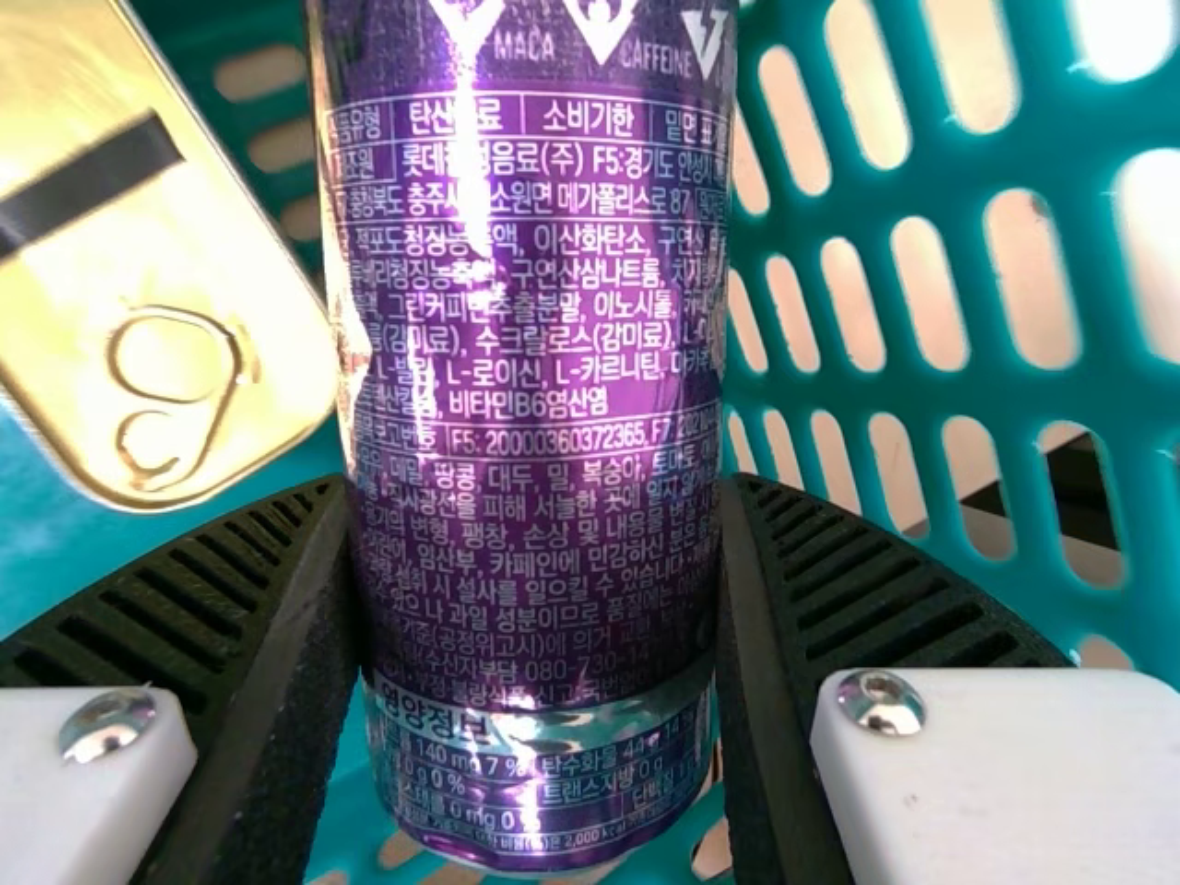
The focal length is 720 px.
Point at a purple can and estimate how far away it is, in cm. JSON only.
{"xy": [526, 152], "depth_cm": 8.1}
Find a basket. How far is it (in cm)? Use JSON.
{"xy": [955, 277], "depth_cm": 10.9}
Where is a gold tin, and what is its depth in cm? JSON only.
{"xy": [170, 354], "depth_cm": 13.3}
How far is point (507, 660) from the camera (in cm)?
9.4
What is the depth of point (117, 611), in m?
0.084
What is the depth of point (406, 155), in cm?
8.2
